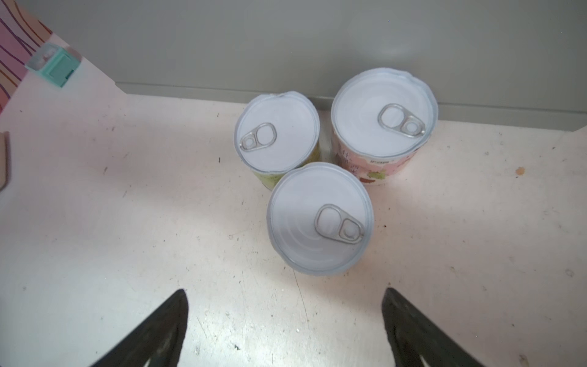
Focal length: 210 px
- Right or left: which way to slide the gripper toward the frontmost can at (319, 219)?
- right
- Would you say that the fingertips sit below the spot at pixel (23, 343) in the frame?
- no
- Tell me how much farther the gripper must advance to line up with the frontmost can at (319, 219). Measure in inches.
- about 2.3 in
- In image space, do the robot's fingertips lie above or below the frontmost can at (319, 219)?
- below
